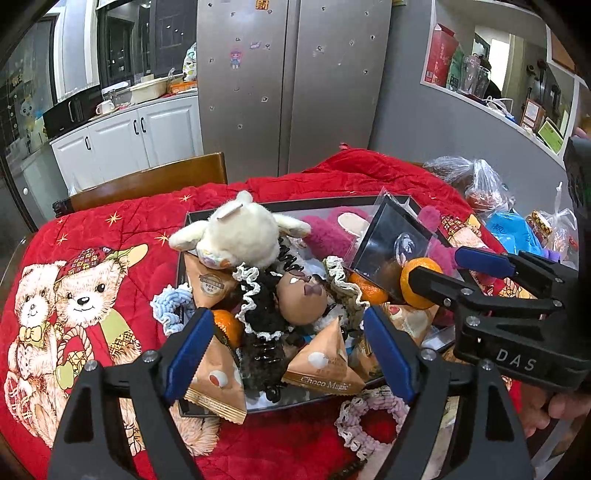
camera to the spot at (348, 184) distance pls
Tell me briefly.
Looks like 368 mm.

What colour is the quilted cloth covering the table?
The quilted cloth is red.

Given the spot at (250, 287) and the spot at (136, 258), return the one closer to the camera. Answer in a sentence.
Pretty sure it's the spot at (250, 287).

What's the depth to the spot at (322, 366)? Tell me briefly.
123 mm.

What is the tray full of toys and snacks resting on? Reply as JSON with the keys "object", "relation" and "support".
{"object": "tray", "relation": "on", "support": "table covered with a cloth"}

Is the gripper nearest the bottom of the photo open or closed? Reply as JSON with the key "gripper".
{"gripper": "open"}

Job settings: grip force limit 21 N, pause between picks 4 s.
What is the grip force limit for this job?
The grip force limit is 21 N.

